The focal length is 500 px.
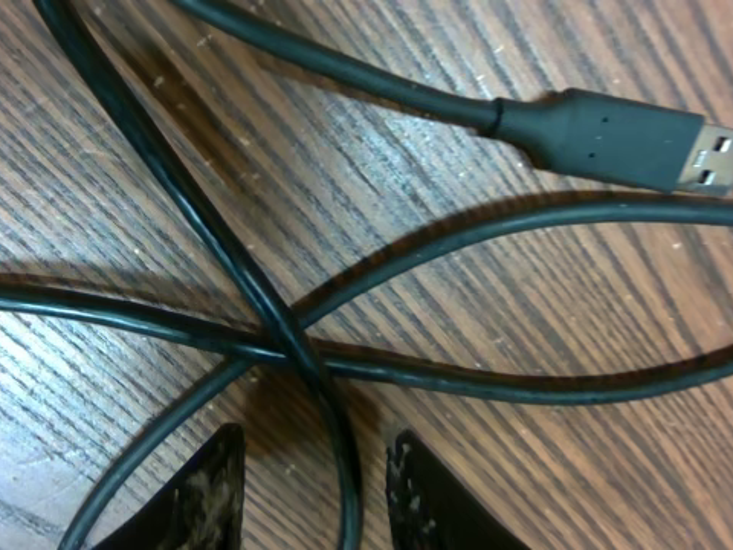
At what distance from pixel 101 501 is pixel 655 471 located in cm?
12.4

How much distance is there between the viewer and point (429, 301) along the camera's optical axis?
100 mm

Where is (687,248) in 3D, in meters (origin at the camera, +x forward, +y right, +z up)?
(0.108, 0.066, 0.006)

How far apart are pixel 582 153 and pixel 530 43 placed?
2.2 centimetres

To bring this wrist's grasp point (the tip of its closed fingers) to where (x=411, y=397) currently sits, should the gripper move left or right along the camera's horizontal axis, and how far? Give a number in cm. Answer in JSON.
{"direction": "right", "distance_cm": 1.9}

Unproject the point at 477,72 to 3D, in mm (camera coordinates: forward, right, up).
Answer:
(91, 19, 36)

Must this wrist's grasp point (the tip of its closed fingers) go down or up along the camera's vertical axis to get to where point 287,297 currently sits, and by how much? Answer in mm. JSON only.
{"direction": "up", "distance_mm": 30}

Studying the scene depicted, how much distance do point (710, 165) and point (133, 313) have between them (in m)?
0.114

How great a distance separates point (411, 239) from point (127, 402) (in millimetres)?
64

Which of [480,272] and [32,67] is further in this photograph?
[480,272]

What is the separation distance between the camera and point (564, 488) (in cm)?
11.8

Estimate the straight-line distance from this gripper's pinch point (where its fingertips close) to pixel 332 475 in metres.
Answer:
0.014

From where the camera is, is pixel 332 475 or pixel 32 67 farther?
pixel 332 475

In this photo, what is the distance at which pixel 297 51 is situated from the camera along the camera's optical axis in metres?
0.082

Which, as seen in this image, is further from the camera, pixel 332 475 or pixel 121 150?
pixel 332 475

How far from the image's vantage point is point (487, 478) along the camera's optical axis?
114 millimetres

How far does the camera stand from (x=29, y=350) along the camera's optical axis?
86mm

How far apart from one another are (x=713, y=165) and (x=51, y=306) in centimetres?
12.8

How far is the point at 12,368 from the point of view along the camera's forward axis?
0.086m

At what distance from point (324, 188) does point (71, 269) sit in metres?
0.048

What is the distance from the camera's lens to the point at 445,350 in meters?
0.103

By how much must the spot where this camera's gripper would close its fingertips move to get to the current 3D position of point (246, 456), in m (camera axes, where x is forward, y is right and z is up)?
(0.006, -0.015, -0.004)

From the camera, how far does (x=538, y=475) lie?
11.6 cm

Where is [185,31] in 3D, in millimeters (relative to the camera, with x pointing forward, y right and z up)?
(79, -30, 40)

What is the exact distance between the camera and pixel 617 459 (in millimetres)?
119
